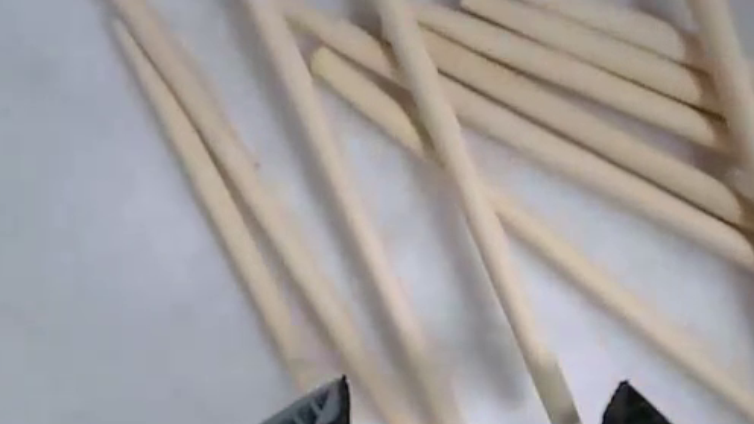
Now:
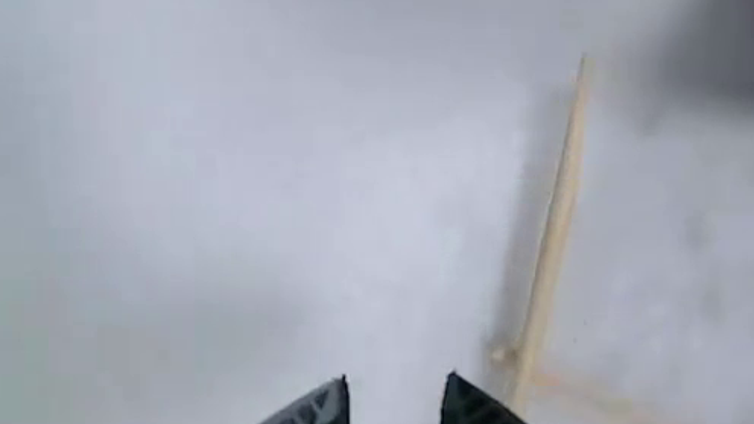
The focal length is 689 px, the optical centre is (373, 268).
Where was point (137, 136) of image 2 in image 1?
out of view
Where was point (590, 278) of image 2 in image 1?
out of view
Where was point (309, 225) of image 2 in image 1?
out of view
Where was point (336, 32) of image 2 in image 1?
out of view
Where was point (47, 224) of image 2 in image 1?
out of view
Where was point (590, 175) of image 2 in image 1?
out of view
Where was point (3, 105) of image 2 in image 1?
out of view
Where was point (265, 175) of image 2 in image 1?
out of view
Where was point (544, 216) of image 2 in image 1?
out of view
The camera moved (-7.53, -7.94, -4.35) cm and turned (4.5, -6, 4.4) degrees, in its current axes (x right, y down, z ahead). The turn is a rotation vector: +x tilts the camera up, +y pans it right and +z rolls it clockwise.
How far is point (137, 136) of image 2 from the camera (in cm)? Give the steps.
Same point in image 1: out of view, so can't triangulate
Depth ≈ 16.3 cm
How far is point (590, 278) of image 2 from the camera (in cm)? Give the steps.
Same point in image 1: out of view, so can't triangulate
Depth ≈ 15.7 cm
